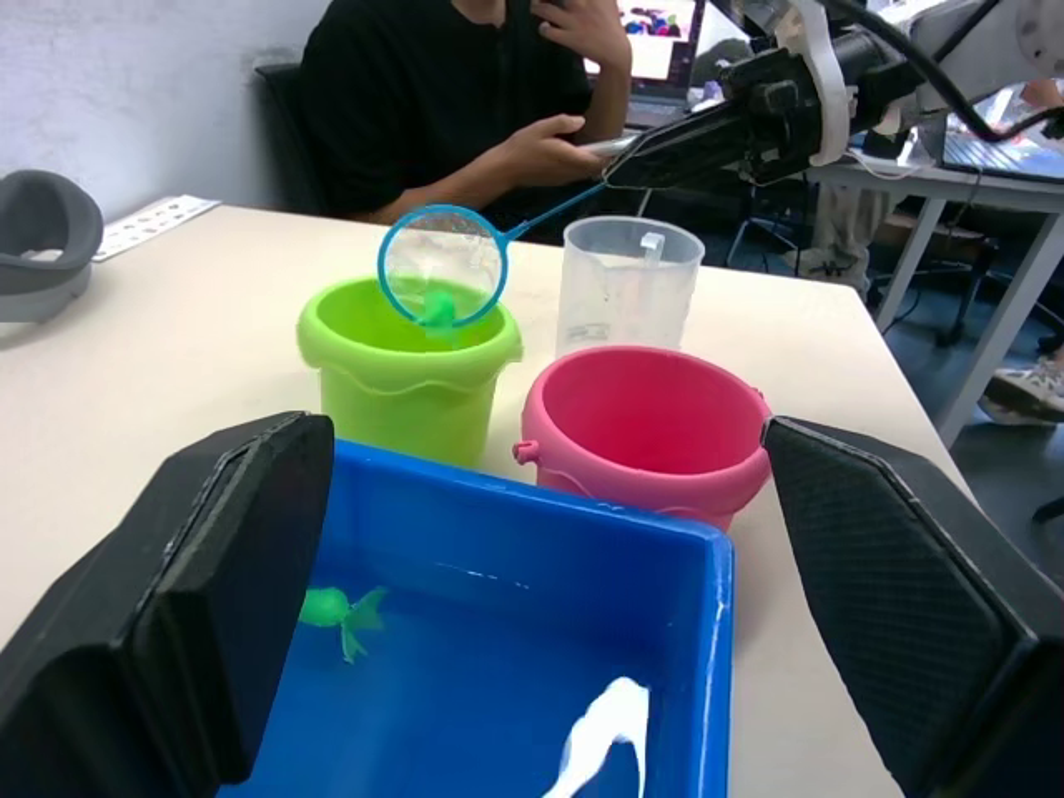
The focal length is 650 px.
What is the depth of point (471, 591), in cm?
27.9
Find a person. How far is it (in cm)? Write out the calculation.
Position in the image: (467, 100)
Edge pixels: (300, 112), (627, 112)
Size in the image = 627 - 300 = 327 px
Real size ~ 44.9 cm
Distance from the camera = focal length * real size / size in the image = 650 * 44.9 / 327 = 89.3 cm
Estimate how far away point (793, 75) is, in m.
0.289
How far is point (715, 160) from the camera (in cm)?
31.3
